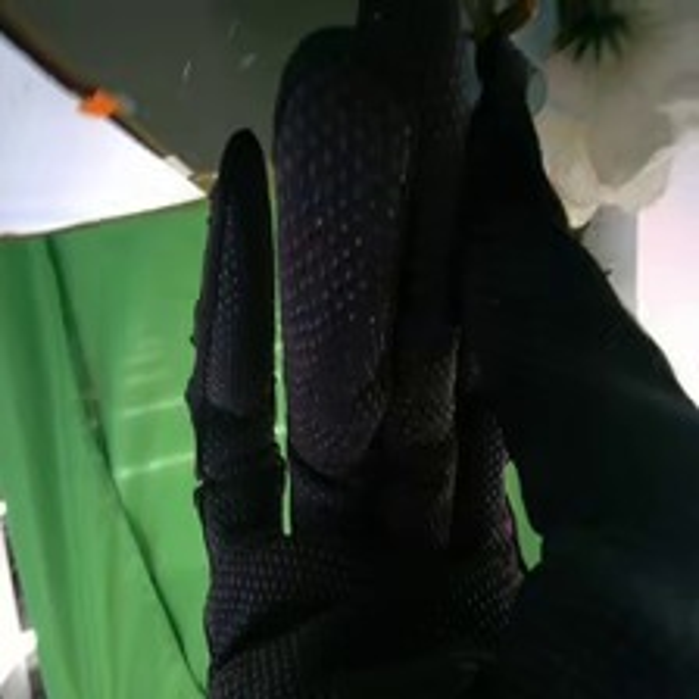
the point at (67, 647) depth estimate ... 117.6 cm
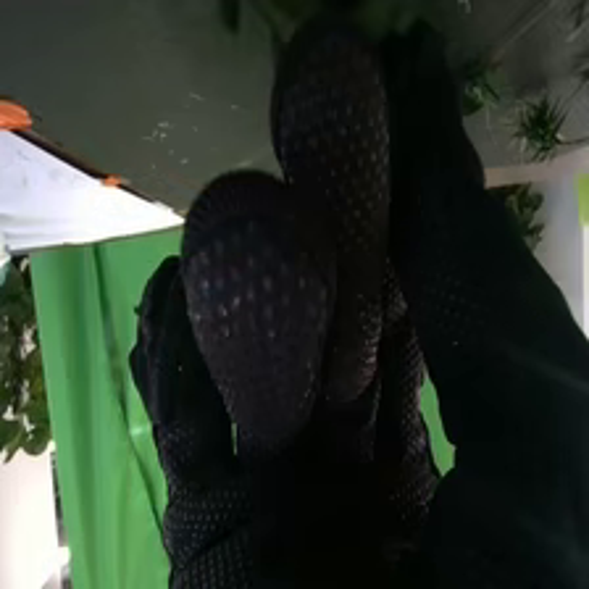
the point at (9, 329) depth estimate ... 234.8 cm
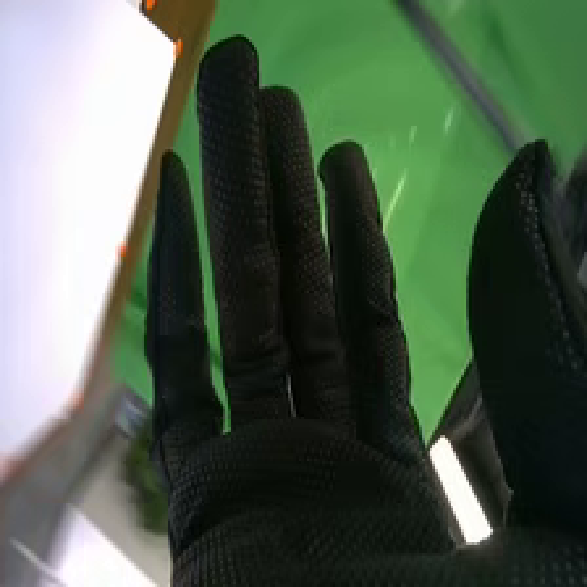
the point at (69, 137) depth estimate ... 22.9 cm
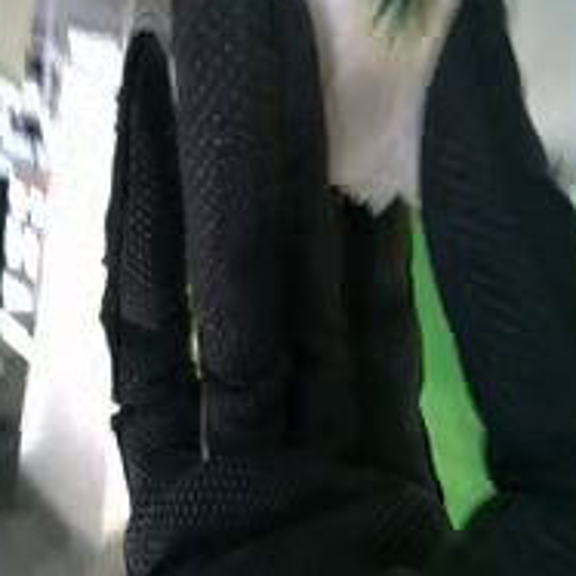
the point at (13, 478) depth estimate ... 315.3 cm
